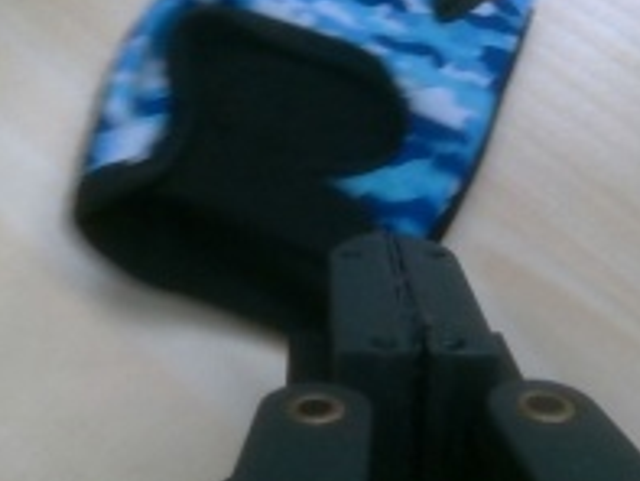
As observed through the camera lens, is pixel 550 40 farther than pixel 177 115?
Yes

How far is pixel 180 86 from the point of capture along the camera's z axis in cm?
16.2

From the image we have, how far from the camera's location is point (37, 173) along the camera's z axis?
15.7 cm

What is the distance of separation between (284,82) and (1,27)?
71 millimetres

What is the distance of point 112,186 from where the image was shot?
0.15m

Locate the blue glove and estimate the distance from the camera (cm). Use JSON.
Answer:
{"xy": [310, 112], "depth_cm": 16.6}

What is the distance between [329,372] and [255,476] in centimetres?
2.5

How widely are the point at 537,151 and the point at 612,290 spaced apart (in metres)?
0.04

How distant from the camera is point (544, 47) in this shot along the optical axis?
19.1 centimetres

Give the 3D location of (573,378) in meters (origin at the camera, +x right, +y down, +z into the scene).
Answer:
(0.054, 0.030, 0.151)

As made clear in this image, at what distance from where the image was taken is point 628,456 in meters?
0.06

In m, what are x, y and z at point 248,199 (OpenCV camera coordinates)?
(-0.015, -0.008, 0.147)

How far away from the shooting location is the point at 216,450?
13.6 cm

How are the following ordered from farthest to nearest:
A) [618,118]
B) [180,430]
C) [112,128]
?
[618,118], [112,128], [180,430]

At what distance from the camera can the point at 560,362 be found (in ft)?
0.50

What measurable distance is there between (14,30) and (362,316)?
0.13m

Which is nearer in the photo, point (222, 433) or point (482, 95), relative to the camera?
point (222, 433)

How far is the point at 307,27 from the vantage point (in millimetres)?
173
